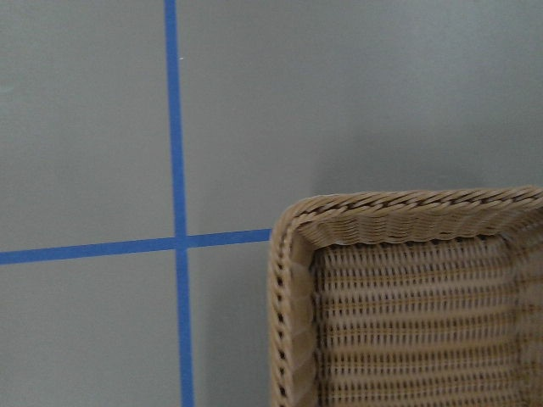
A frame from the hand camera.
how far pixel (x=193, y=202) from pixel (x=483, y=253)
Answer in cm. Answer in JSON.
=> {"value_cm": 24.8}
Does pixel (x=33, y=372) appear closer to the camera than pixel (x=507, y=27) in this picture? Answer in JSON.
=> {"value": true}
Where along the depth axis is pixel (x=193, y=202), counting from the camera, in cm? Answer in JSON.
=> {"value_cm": 33.9}
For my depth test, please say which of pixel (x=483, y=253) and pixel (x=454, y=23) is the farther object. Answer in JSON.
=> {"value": "pixel (x=454, y=23)"}
